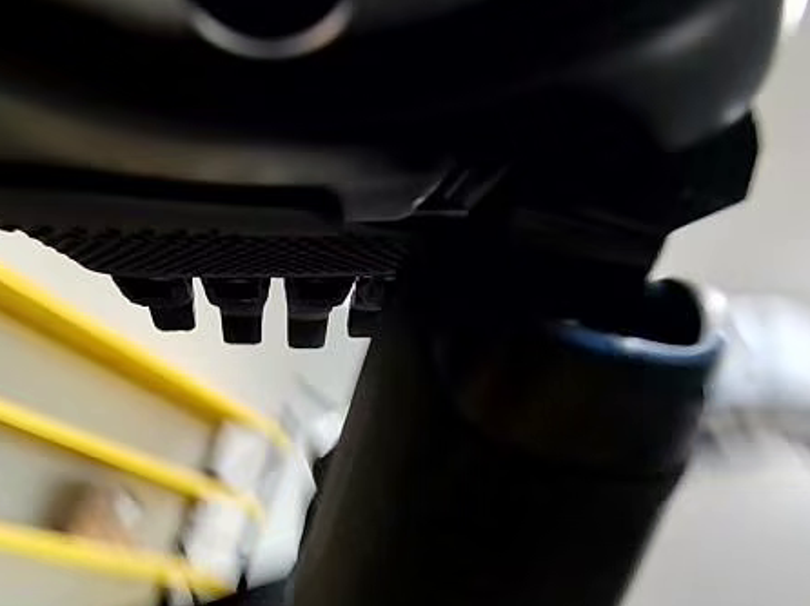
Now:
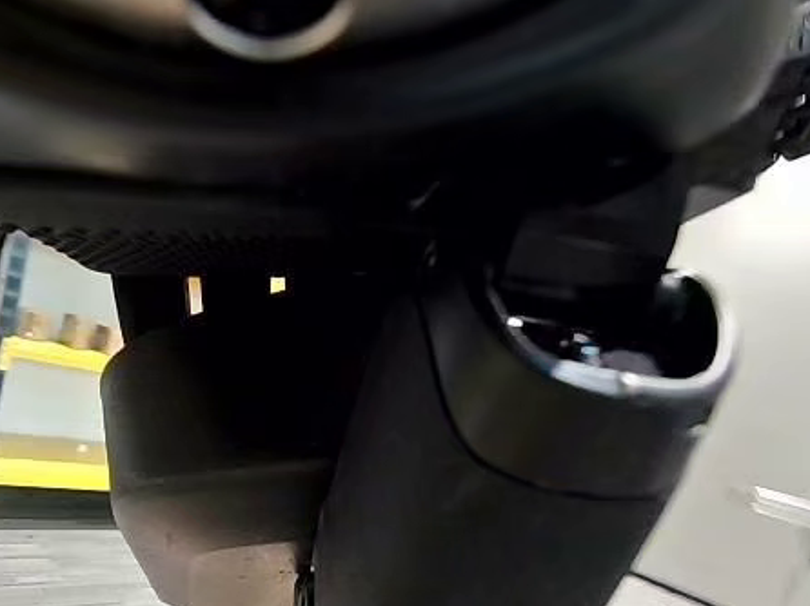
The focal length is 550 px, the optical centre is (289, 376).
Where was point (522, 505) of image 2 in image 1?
on the gripper
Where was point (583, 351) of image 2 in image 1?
on the gripper
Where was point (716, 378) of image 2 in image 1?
on the gripper
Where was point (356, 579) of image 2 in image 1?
on the gripper
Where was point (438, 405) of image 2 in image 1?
on the gripper
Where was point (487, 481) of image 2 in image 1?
on the gripper
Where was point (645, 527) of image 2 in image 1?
on the gripper
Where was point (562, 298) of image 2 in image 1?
on the gripper
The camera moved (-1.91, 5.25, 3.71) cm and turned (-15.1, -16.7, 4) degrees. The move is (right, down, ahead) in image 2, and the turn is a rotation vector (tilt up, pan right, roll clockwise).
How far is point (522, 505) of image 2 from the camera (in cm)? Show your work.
In image 1: it moves with the camera, so can't triangulate
Estimated depth ~ 6.4 cm
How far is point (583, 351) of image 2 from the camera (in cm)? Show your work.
In image 1: it moves with the camera, so can't triangulate
Estimated depth ~ 6.0 cm
